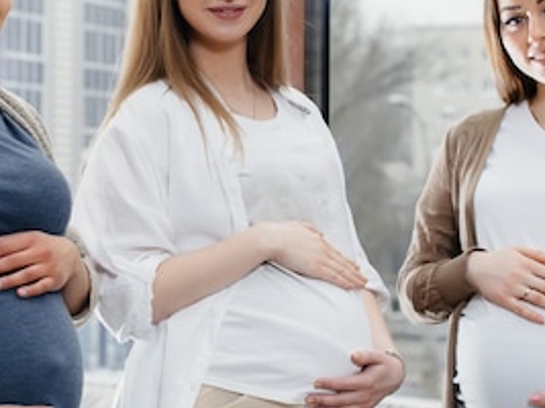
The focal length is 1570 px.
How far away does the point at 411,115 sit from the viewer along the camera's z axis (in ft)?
10.5

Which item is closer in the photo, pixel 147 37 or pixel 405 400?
pixel 147 37

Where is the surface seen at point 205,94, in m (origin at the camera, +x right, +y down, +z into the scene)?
(-0.09, -0.15, 2.13)

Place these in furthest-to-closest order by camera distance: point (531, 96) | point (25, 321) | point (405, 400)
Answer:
point (405, 400)
point (531, 96)
point (25, 321)

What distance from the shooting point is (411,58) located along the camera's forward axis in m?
3.21

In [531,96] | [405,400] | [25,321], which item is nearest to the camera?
[25,321]

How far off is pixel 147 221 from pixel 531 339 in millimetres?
549

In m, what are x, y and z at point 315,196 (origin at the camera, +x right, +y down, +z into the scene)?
(0.06, -0.01, 2.18)

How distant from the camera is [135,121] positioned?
2100mm

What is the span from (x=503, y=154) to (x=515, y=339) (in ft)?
0.89

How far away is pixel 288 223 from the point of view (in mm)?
2108

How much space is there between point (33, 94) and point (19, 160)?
1.59 metres

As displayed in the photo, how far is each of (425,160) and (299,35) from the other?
36 cm

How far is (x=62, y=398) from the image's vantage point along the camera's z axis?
6.35ft

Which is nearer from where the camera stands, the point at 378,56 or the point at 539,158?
the point at 539,158

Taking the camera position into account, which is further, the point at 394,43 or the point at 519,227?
the point at 394,43

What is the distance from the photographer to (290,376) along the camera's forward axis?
2068 millimetres

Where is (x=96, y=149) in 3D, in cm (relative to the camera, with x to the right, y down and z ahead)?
(-24, -7, 213)

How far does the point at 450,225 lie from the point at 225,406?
1.75 feet

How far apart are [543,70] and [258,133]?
410 millimetres

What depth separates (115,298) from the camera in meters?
2.06

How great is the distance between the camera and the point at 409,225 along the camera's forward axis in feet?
10.6

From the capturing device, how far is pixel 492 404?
7.17 feet
